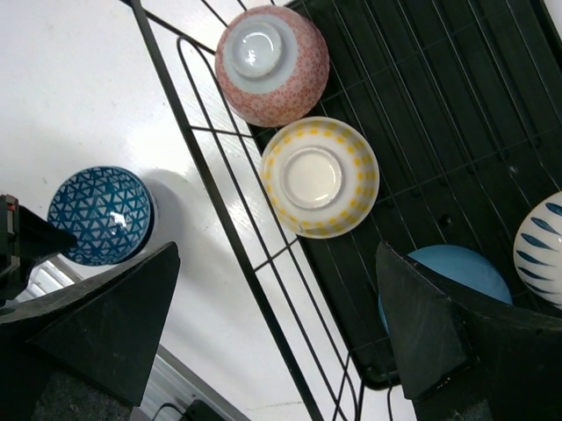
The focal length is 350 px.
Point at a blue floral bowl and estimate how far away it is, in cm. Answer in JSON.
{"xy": [102, 205], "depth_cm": 42.7}
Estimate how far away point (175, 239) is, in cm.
46.3
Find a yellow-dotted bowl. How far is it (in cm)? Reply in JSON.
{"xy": [319, 170], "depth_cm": 30.1}
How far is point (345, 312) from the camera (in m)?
0.39
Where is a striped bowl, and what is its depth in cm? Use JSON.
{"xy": [537, 247], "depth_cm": 28.0}
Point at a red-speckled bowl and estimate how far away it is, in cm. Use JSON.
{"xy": [272, 61], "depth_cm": 29.3}
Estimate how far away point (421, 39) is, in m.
0.34
